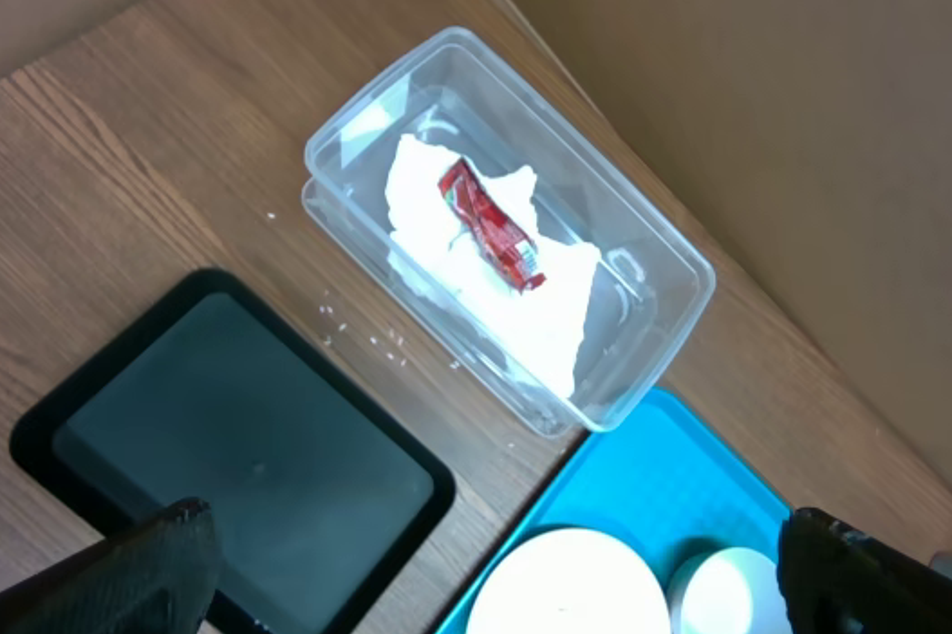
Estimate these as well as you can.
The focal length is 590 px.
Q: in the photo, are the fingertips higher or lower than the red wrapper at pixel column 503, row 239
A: Lower.
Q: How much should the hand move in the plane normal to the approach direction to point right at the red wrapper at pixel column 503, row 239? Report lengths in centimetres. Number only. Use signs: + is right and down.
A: [-0.1, 9.4]
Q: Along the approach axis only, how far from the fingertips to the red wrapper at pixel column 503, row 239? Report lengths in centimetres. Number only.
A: 43.8
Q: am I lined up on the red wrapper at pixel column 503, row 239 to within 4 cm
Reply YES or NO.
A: NO.
